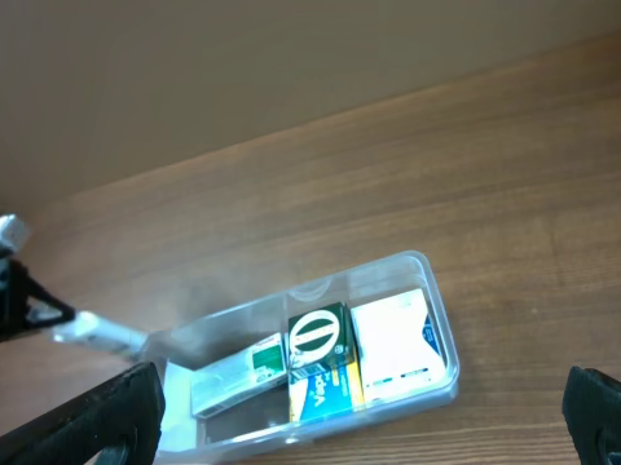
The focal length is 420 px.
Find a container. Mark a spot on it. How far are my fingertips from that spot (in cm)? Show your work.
Where the fingertips would meet: pixel (373, 384), depth ~ 9.5 cm
Container: pixel (186, 444), depth ~ 45.4 cm
Ahead = object depth - fingertip depth = 45.4 - 9.5 = 35.9 cm
Right of the fingertips ~ -20.4 cm
Down from the fingertips ~ 19.9 cm
Total distance = sqrt(ahead**2 + right**2 + down**2) = sqrt(35.9**2 + (-20.4)**2 + 19.9**2) = 45.8 cm
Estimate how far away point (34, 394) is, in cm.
58.5
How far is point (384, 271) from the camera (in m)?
0.43
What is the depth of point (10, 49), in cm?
60.3
